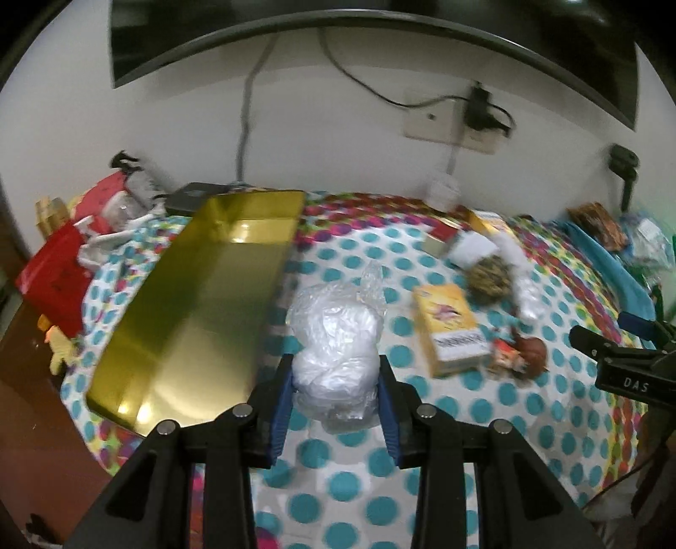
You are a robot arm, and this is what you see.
Distance, the open gold tin box near (203, 304) to point (164, 332), in m? Tell me briefly.
Somewhere around 0.056 m.
What is the depth value of point (374, 417), in m? Tell me briefly.
I'd estimate 0.105 m.
What's the camera's distance to point (270, 499), in m? Tell me briefly.
0.139 m, roughly.
Compute the norm of the vector from point (531, 255) to point (374, 417). In m, please. Tell me briefly.
Approximately 0.400 m.
What is the distance between the camera and the open gold tin box near (203, 304), in m? Tell me briefly.
Somewhere near 0.268 m.
Taking 0.1 m as the threshold, is point (469, 353) beyond it from the camera?
yes
